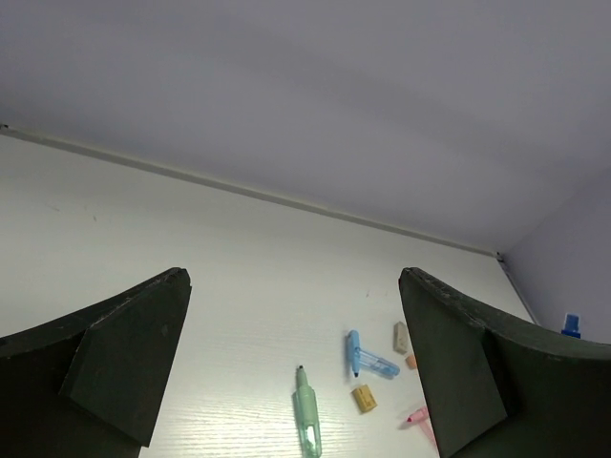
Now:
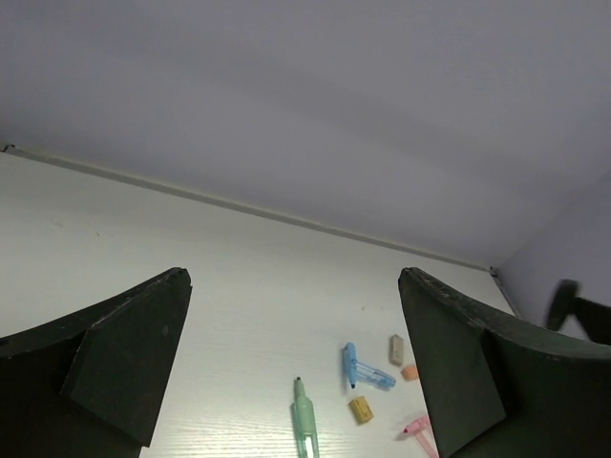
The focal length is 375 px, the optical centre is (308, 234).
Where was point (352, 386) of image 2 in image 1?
[355, 375]
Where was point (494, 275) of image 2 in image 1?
[500, 260]
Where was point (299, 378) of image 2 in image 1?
[301, 366]
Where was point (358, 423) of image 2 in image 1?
[361, 412]
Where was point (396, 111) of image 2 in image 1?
[404, 90]
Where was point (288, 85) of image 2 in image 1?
[291, 62]
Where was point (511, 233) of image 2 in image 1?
[519, 218]
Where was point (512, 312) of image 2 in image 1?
[517, 302]
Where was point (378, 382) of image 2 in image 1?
[382, 370]
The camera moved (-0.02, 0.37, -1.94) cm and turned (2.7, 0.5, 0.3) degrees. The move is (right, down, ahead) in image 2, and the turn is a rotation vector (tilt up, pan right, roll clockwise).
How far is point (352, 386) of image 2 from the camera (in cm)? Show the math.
Match in image 1: (355, 375)
Lens distortion: small
Corrected for the turn = (355, 375) rotated by (-2.7, -0.5, -0.3) degrees = (353, 395)
Disparity in y = 395 - 386 = 9 px, too small to triangulate
Depth by eye ≈ 53.9 cm
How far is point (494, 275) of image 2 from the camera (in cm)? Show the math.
Match in image 1: (500, 260)
Lens distortion: small
Corrected for the turn = (500, 260) rotated by (-2.7, -0.5, -0.3) degrees = (497, 277)
Disparity in x = 497 - 494 = 3 px, too small to triangulate
Depth by eye ≈ 102.6 cm
